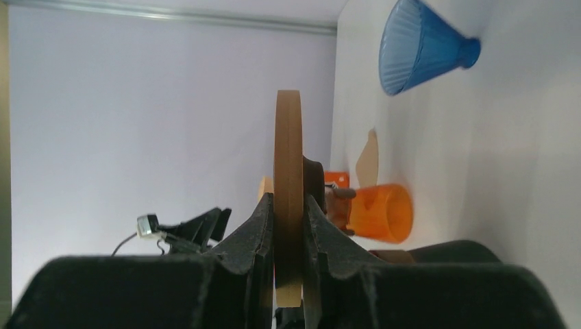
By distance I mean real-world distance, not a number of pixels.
The distance separating the point at [262, 20] and the point at [378, 186] is roughly 692 millimeters.
From the viewpoint of this photo, the point at [378, 186] is 436 millimeters away.
In camera coordinates, the point at [299, 187] has a depth of 120 millimeters.
Of the point at [332, 177] and the point at [31, 238], the one farther from the camera is the point at [31, 238].
Taking depth into account, the point at [313, 205] and the point at [316, 14] are 863 millimeters apart.
Between the point at [262, 20] and the point at [313, 205], the one closer to the camera is the point at [313, 205].
